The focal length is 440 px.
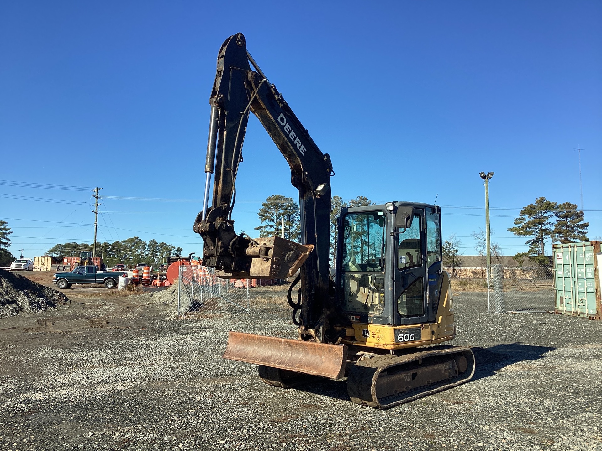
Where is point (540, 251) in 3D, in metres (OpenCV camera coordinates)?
(29.60, 3.28, 54.66)

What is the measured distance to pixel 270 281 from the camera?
1401 inches

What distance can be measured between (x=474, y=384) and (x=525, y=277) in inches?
1334

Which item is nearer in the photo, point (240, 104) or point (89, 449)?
point (89, 449)

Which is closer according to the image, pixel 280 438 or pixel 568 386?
pixel 280 438

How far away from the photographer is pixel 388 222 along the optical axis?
21.8ft

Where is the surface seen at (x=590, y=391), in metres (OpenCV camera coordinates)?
(4.31, 2.47, 6.59)

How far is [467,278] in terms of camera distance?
4212cm

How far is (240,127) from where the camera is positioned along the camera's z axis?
19.0 feet

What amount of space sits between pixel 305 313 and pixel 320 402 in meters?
1.24

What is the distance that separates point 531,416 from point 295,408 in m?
2.94

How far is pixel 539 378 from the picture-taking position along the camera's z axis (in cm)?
734

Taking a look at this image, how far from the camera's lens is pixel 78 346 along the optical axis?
1045 cm

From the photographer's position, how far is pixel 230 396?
634 centimetres

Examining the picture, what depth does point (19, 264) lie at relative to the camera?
2478 inches

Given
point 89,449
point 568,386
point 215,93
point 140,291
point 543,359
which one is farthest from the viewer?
point 140,291

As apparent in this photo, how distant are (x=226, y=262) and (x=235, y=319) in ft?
32.7

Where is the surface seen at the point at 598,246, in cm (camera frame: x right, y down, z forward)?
(1024, 72, 1520)

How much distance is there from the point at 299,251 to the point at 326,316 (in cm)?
158

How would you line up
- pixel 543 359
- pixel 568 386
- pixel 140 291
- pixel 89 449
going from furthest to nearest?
pixel 140 291
pixel 543 359
pixel 568 386
pixel 89 449

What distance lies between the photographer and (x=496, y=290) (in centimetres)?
1688

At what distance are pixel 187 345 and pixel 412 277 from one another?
6.03 metres

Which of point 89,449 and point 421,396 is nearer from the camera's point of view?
point 89,449
